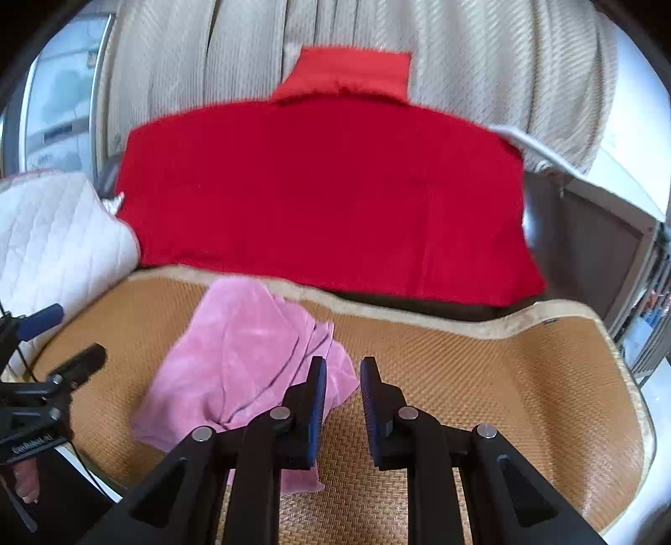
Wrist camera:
Which is closer to where the photo was taken from, the mat seen at (481, 377) or point (445, 476)?
point (445, 476)
Give the depth of point (487, 258) relative to the camera. In mm, please. Digits only.
558
Judging by depth only, is point (161, 285) nearer to the viewer than point (125, 342)? Reply YES or NO.
NO
How long would a straight line from the mat seen at (481, 377) to point (550, 217) be? In mm, please. Digits only.
596
How far does the camera sit from point (186, 184)? In mm, please. Digits only.
561
Can you tell how far point (327, 249) is from the camera? In mm, please. Digits only.
557
Point (550, 217) — depth? In mm, please. Digits only.
582
